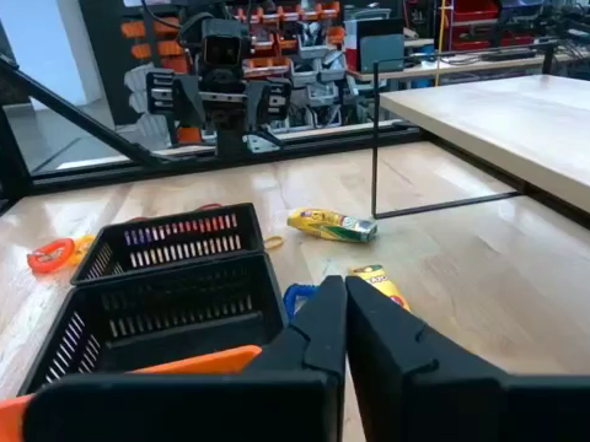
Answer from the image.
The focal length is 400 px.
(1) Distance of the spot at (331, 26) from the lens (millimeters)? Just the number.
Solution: 2112
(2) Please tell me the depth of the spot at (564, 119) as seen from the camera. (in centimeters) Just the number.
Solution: 26.9
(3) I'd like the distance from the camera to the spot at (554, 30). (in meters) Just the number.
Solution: 2.417
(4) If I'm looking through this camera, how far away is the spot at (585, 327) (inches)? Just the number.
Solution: 11.5
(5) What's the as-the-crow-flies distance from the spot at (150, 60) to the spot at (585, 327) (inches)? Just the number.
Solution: 102.7
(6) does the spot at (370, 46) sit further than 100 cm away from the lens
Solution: Yes.
